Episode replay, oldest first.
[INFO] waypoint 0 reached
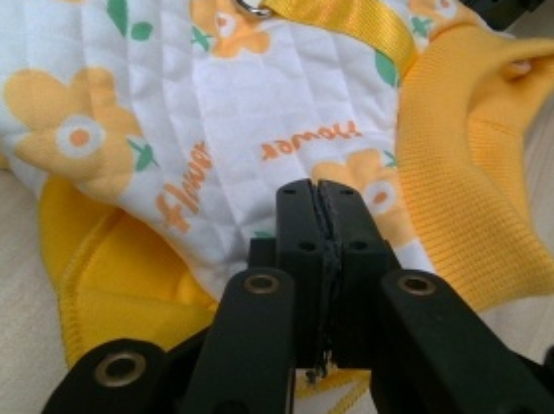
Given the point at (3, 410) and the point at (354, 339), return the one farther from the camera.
the point at (3, 410)

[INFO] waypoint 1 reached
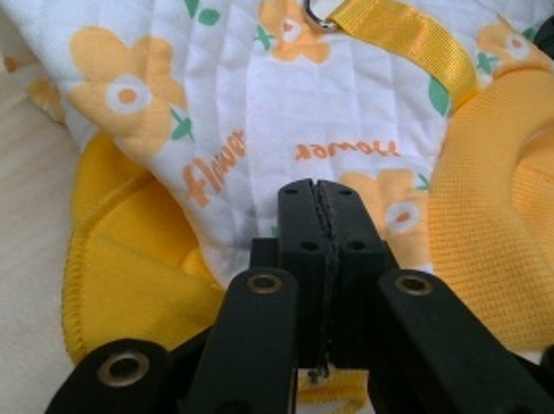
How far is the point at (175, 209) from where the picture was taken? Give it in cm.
10.1 cm

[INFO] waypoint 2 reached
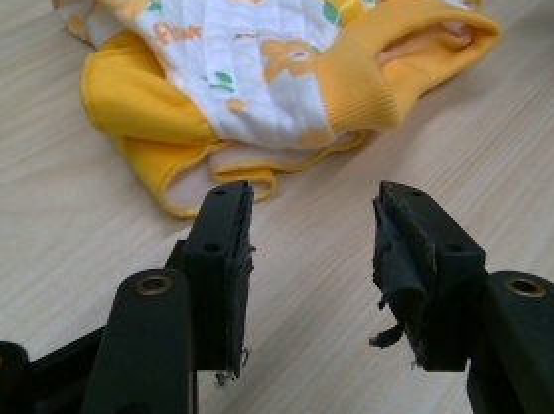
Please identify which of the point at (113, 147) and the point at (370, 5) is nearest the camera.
the point at (113, 147)

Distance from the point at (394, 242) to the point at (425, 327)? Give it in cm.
1.9 cm

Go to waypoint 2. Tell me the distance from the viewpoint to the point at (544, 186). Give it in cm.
19.0 cm

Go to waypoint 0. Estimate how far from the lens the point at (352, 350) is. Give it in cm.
8.0 cm

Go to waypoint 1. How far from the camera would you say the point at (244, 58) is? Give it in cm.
13.0 cm

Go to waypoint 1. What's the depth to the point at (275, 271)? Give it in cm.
7.4 cm

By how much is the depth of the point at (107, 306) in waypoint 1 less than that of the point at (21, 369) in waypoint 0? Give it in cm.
2.4 cm

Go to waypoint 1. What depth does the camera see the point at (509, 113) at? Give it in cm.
11.9 cm

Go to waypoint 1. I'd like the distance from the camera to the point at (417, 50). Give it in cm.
12.8 cm

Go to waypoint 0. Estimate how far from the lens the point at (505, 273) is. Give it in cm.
9.5 cm

